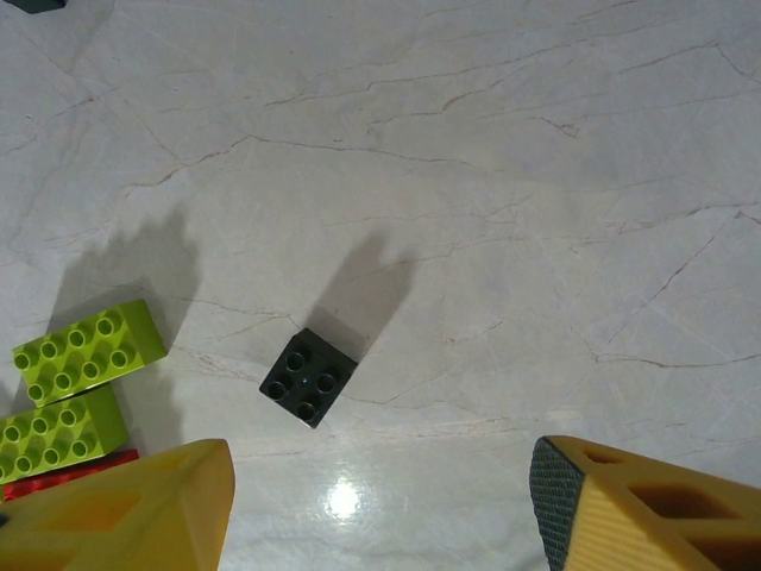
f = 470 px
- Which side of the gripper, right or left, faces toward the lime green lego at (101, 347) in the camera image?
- left
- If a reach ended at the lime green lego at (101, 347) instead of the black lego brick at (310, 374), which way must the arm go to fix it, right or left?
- right
